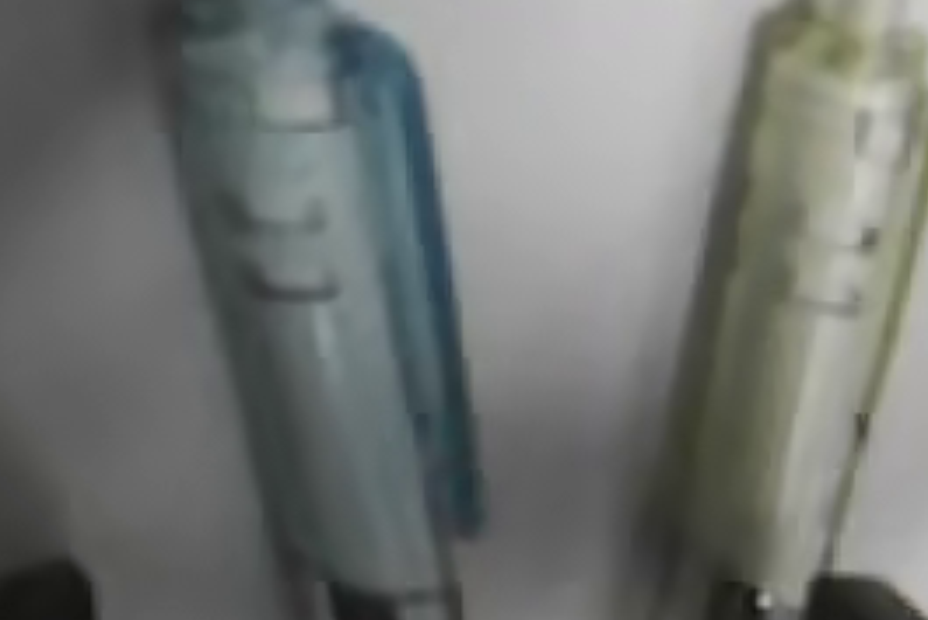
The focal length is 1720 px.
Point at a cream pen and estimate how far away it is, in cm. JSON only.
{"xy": [779, 478], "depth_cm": 12.4}
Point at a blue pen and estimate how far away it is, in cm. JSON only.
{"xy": [334, 516], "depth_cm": 11.4}
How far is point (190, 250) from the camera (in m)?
0.109
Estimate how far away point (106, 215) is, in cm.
10.6
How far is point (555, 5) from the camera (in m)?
0.110
